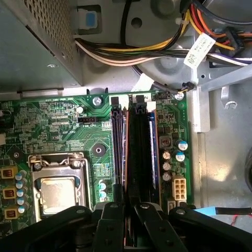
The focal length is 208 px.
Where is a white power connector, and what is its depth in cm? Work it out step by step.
Position in the image: (178, 187)
Edges: (179, 175), (179, 200)
Apparent size = 200 − 175 = 25 px
Real size ≈ 2.1 cm
Depth = focal length × real size / apparent size = 208 × 2.1 / 25 = 17.5 cm
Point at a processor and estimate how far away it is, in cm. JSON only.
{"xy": [57, 196], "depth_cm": 18.4}
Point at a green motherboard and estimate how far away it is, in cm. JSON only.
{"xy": [46, 120], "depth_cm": 18.6}
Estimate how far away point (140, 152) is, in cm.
16.1
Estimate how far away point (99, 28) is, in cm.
19.0
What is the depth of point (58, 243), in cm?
9.2
